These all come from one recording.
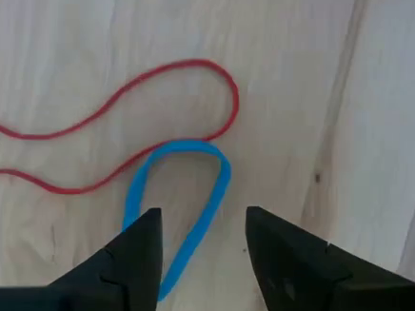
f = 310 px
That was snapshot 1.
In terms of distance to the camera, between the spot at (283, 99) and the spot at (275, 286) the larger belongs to the spot at (283, 99).
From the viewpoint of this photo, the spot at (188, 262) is 13.0 centimetres away.
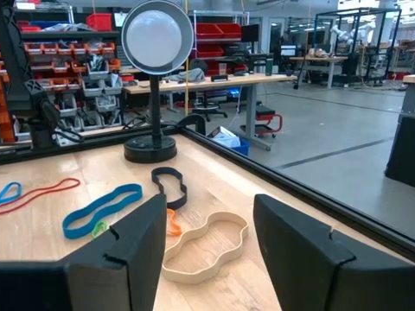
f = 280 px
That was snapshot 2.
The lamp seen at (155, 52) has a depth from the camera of 48.3 centimetres.
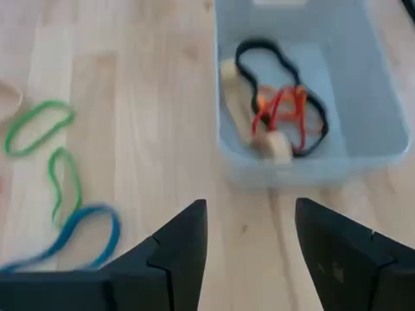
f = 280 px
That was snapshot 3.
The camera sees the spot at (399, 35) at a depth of 33.1 centimetres.
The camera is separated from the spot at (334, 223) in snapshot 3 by 7.9 centimetres.
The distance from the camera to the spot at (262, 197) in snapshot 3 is 25.1 centimetres.
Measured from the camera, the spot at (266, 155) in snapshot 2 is 276.4 centimetres away.
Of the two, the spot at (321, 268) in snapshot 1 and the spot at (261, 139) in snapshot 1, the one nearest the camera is the spot at (321, 268) in snapshot 1.
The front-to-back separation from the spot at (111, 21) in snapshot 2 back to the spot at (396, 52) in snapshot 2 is 321.9 centimetres.
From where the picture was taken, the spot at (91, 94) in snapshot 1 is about 12.0 centimetres away.
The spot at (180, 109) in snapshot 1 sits 12.4 centimetres from the camera.
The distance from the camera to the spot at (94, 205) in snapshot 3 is 25.2 centimetres.
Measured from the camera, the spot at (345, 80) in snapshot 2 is 546.0 centimetres away.
